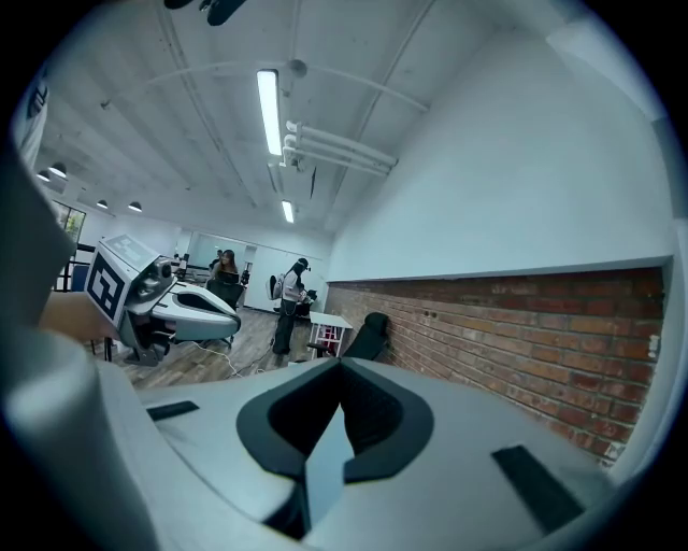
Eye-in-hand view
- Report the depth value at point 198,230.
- 427.3 cm
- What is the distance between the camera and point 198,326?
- 14.3 cm
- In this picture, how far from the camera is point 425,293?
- 105.0 cm
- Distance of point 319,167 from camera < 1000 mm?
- No
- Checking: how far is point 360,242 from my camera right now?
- 233.8 cm
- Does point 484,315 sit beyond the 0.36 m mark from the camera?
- Yes
